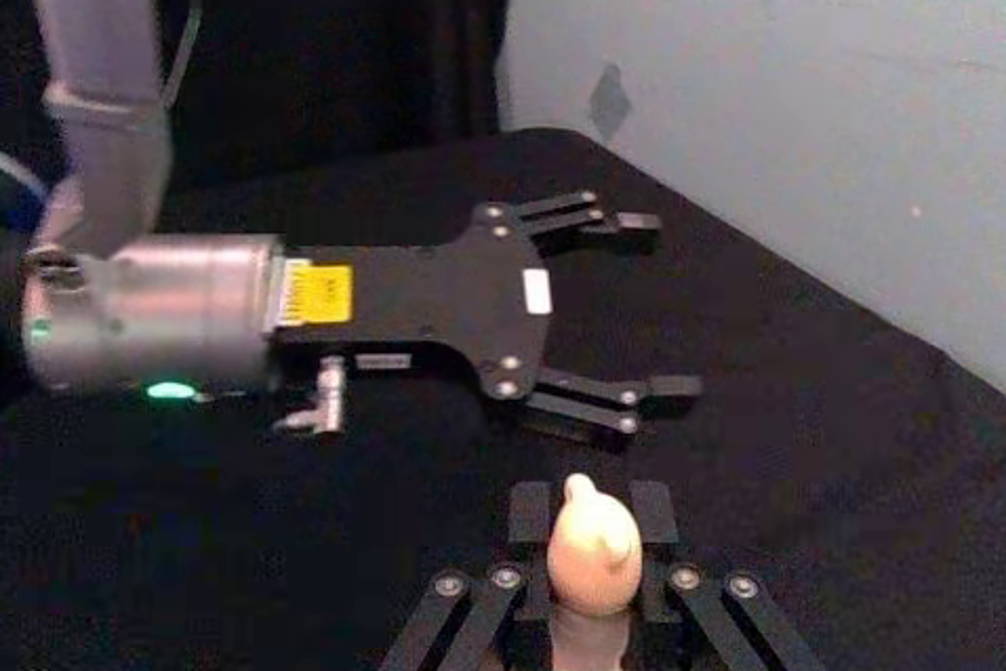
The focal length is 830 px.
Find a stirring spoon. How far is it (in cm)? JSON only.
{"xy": [594, 550], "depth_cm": 13.6}
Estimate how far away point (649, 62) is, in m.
0.687
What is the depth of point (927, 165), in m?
0.474
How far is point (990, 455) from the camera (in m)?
0.409
